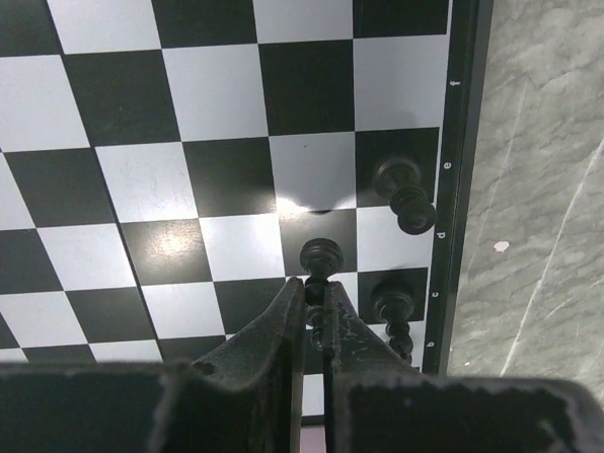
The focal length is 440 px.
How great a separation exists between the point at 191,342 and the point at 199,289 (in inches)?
1.29

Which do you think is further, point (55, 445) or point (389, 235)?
point (389, 235)

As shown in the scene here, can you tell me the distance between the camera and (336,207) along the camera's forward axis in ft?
0.577

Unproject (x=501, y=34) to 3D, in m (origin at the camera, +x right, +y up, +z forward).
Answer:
(0.074, 0.071, 0.158)

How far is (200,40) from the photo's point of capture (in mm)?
146

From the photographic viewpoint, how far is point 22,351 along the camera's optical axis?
216 millimetres

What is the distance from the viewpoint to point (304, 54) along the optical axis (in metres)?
0.148

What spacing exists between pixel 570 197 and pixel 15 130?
8.91 inches

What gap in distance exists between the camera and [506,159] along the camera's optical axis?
0.182m

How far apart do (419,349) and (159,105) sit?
160 mm

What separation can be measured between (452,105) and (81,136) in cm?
13.4

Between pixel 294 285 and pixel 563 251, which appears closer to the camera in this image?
pixel 294 285

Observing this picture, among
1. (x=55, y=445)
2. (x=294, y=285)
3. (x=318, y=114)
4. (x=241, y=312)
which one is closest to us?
(x=55, y=445)

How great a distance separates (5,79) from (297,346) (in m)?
0.139

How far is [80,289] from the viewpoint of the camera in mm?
197

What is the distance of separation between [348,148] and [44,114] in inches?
4.23

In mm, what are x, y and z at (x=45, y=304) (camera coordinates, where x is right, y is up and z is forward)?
(-114, -35, 202)

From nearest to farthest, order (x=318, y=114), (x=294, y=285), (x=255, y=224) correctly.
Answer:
(x=294, y=285) → (x=318, y=114) → (x=255, y=224)

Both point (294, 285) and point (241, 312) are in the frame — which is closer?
point (294, 285)

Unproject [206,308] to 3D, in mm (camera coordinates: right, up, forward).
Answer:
(-43, -37, 202)

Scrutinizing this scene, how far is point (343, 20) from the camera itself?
0.142 meters

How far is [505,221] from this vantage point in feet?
0.646

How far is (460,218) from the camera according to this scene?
0.178 m
